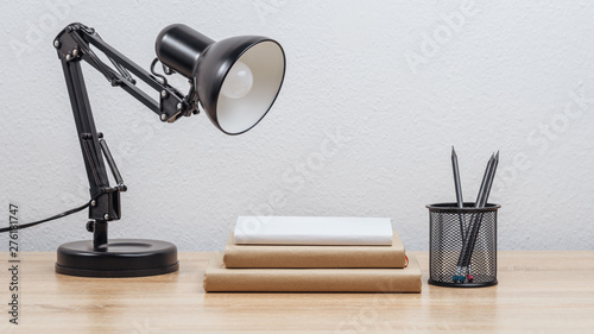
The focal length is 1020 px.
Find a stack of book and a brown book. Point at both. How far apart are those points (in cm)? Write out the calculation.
Stack of book: pixel (313, 257), depth ~ 131.3 cm
Brown book: pixel (310, 278), depth ~ 129.1 cm
Gap across the image ~ 2.5 cm
Depth gap = 131.3 - 129.1 = 2.2 cm
Distance = sqrt(gap across the image**2 + depth gap**2) = sqrt(2.5**2 + 2.2**2) = 3.3 cm
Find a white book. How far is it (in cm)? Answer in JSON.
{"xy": [313, 231], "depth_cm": 135.1}
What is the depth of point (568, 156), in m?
1.645
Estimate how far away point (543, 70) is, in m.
1.634
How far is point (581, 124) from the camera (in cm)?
164.0
